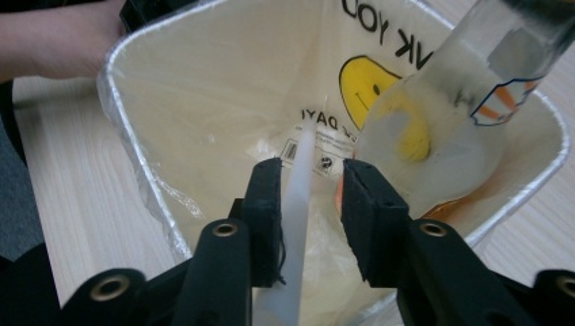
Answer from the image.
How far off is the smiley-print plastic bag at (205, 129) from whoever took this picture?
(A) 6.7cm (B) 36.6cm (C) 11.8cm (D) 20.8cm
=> (D) 20.8cm
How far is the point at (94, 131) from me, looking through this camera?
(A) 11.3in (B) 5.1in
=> (A) 11.3in
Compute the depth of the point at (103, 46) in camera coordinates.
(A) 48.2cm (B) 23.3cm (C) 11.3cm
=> (B) 23.3cm
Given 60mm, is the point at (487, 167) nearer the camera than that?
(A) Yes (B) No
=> (B) No
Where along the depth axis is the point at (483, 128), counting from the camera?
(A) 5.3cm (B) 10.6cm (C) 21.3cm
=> (B) 10.6cm
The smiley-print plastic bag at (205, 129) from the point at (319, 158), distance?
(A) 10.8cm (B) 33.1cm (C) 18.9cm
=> (A) 10.8cm
